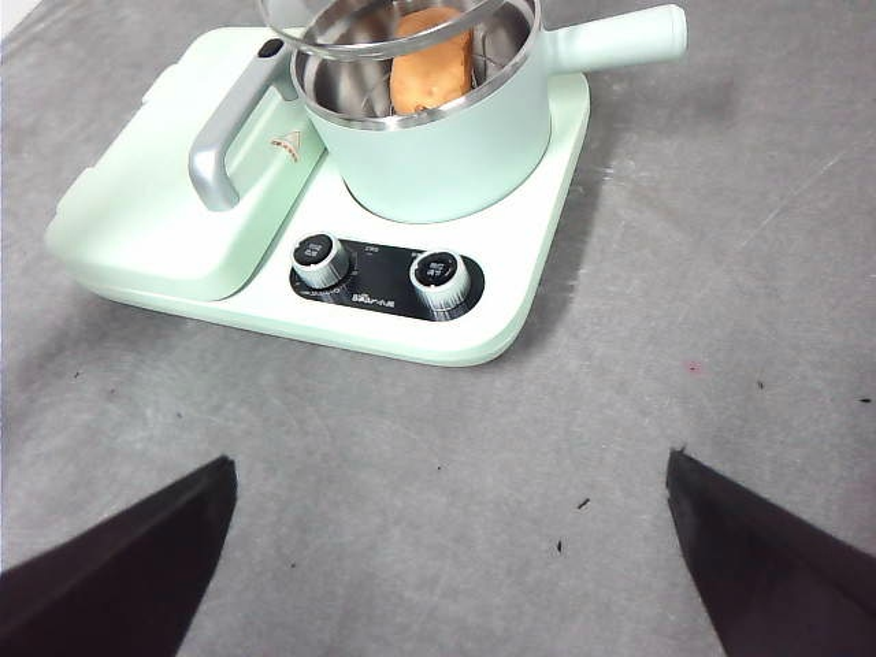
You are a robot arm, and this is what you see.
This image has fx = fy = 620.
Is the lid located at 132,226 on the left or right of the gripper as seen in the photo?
left
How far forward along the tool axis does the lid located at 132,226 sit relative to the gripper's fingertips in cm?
31.8
